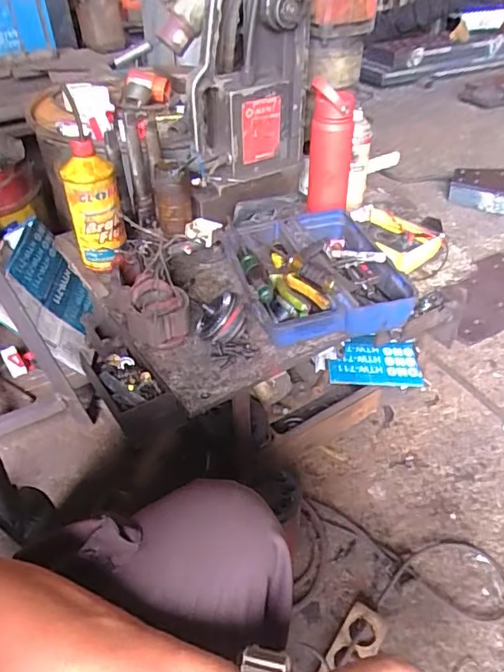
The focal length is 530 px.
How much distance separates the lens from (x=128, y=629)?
344 mm

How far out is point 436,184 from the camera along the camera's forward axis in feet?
6.12

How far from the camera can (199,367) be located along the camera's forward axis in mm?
778

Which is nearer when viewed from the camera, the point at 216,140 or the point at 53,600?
the point at 53,600

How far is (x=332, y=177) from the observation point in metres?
1.01

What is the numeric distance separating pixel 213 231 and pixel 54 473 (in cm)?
54.8

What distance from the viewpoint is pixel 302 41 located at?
99.0cm

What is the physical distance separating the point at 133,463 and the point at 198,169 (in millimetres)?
574

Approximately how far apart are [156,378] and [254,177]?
1.549ft

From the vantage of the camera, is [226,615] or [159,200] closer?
[226,615]

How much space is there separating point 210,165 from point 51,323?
493 mm

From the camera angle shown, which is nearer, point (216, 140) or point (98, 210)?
point (98, 210)

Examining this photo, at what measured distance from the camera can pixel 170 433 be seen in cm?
101.6

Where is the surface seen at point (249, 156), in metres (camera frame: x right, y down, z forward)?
(-0.004, -0.348, 1.029)

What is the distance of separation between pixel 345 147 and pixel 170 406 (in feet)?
1.83

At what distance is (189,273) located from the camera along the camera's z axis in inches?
37.58

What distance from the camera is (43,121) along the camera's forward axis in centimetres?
127.1

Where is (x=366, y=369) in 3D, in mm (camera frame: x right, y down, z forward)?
(226, 66, 1045)

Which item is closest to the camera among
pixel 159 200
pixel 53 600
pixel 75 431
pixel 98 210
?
pixel 53 600

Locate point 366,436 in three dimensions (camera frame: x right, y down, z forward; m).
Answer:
(0.227, 0.199, 1.049)

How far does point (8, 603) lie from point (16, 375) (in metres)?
0.95

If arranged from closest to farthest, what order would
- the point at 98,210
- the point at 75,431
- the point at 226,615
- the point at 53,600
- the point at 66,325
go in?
the point at 53,600, the point at 226,615, the point at 98,210, the point at 75,431, the point at 66,325

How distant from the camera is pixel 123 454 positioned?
1039 mm
